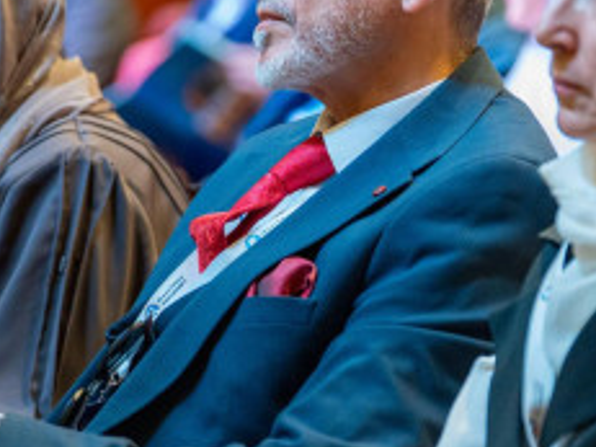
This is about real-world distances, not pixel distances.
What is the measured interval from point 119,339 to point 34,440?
631 millimetres

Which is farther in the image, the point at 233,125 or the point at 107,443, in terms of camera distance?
the point at 233,125

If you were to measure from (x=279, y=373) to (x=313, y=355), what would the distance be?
5 centimetres

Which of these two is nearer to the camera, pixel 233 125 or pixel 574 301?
pixel 574 301

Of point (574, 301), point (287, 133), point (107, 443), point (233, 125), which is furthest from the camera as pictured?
point (233, 125)

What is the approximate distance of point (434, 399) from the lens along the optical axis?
5076 mm

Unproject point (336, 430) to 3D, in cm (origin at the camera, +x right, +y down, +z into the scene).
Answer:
(5, 27, 502)

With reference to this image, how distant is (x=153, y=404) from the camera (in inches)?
220

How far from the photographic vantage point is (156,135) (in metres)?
10.8

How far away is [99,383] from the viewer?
5.86 metres

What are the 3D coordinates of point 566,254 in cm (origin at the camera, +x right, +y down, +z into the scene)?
(33, 4, 467)

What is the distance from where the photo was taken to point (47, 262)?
6314 millimetres

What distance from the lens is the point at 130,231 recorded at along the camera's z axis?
6.45 metres

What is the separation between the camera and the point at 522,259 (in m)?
5.29

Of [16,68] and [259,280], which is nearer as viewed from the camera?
[259,280]

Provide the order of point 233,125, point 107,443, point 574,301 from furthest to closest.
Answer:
point 233,125
point 107,443
point 574,301

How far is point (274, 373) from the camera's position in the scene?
17.6 ft

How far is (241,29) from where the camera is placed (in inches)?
527

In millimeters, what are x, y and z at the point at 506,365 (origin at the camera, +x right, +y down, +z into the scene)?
(254, 172, 4591)

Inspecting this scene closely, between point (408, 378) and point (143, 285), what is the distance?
1.55 m

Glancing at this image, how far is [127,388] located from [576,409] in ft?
4.83

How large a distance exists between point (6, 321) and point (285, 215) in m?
0.70

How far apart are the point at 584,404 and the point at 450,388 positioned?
815 millimetres
